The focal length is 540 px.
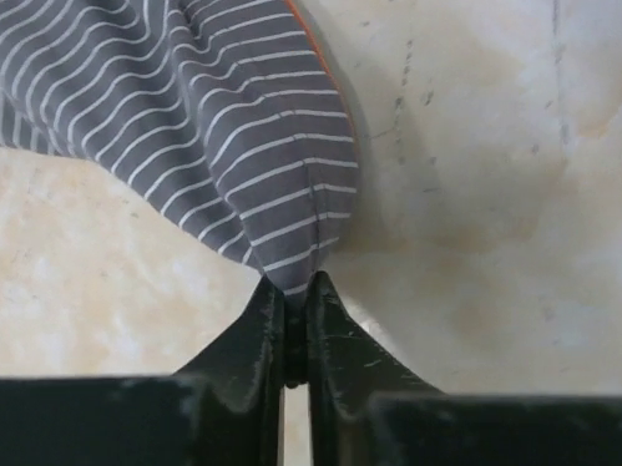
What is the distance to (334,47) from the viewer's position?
150 millimetres

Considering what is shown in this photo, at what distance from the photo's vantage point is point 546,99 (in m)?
0.13

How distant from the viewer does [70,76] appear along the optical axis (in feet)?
0.55

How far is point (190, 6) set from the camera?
159 mm

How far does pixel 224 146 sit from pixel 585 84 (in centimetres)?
8.8

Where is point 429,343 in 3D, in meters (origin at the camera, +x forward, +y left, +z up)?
(0.151, -0.033, -0.030)

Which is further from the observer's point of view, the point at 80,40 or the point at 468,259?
the point at 80,40

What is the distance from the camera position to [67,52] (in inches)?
6.63

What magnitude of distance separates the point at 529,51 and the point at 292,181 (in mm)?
65

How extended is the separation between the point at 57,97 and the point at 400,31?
11.0 cm

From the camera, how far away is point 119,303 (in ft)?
0.68

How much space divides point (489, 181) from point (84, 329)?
0.17m

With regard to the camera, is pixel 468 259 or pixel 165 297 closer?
pixel 468 259

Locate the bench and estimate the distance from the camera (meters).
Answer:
(571, 168), 0.127 meters

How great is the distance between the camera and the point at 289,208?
0.451ft

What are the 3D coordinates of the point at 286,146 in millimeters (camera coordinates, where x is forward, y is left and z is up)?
(139, 7, 23)

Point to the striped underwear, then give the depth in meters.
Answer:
[110,69], 0.162 meters

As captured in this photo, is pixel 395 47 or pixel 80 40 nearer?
pixel 395 47

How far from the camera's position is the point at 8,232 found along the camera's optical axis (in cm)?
23.6
